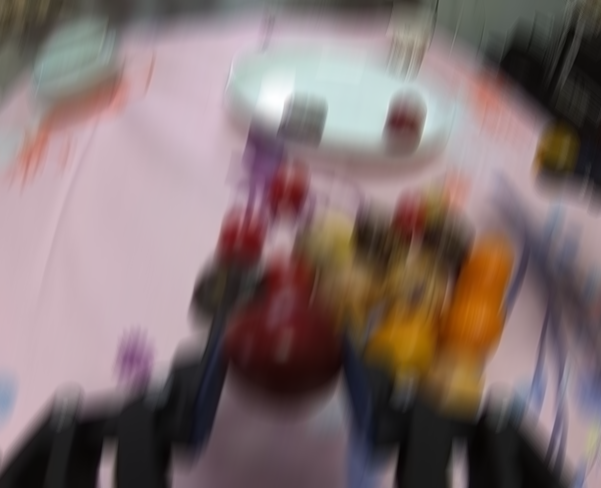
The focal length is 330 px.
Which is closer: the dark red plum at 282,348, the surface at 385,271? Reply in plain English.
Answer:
The dark red plum at 282,348, I think.
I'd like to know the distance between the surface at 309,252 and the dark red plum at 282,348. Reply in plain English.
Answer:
Somewhere around 11.4 cm.
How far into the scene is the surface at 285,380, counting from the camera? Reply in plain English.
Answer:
Somewhere near 8.8 cm.
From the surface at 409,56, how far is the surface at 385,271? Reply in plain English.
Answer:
That's roughly 40.6 cm.
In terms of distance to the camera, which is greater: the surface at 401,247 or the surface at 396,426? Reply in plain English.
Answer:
The surface at 401,247 is farther.
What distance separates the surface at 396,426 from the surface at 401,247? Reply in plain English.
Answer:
Close to 16.1 cm.
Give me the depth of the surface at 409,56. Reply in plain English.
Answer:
Roughly 43.8 cm.
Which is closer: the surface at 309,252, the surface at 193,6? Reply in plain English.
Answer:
That's the surface at 309,252.
